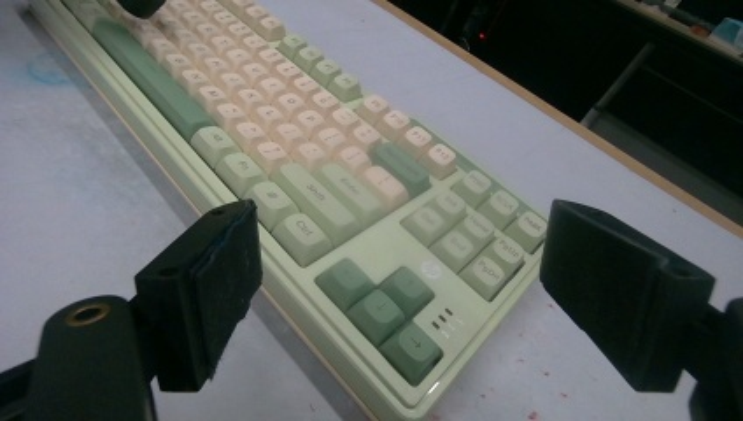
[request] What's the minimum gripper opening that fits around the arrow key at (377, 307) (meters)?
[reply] 0.017 metres
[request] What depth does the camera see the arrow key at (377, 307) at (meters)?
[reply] 0.151 metres
